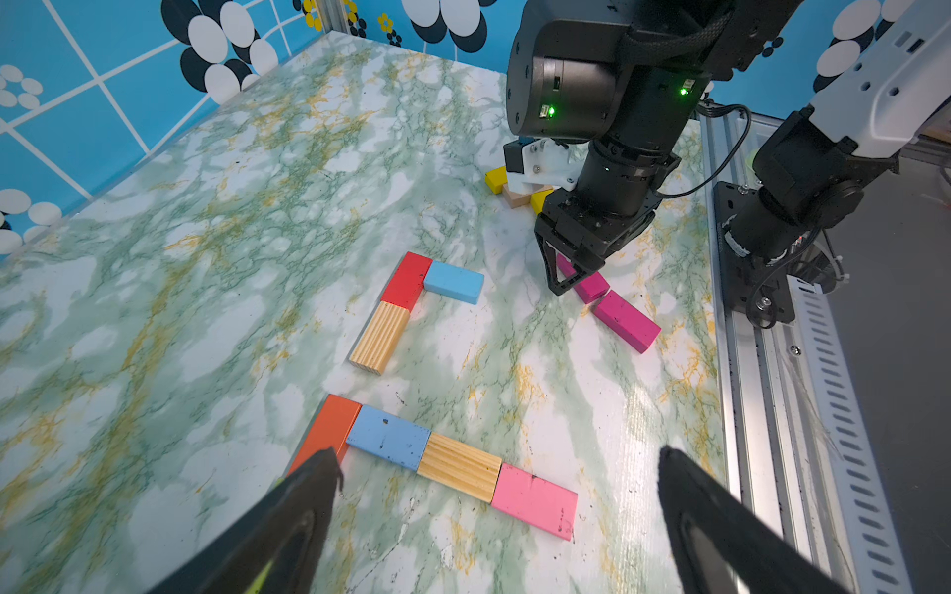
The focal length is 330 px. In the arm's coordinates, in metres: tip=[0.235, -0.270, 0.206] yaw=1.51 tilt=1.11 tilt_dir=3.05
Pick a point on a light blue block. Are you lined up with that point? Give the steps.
Light blue block: pixel (454, 281)
Spot straight below the gripper: (476, 513)
Offset right in the image ≈ -0.027 m
Offset up in the image ≈ 0.187 m
Image right, in the arm's axes = (cos(yaw), sin(yaw)) = (cos(1.51), sin(1.51)) = (0.061, 0.998)
Image up, in the arm's axes = (-sin(yaw), cos(yaw)) = (-0.998, 0.061)
Move = offset right × image right + offset up × image up = -0.027 × (0.061, 0.998) + 0.187 × (-0.998, 0.061) = (-0.188, -0.016) m
Target = tip + move = (0.235, -0.270) + (-0.188, -0.016) = (0.047, -0.286) m
Distance to move = √((-0.188)² + (-0.016)²) = 0.189 m
Lined up (within 0.02 m)? 0.189 ≥ 0.02, so no
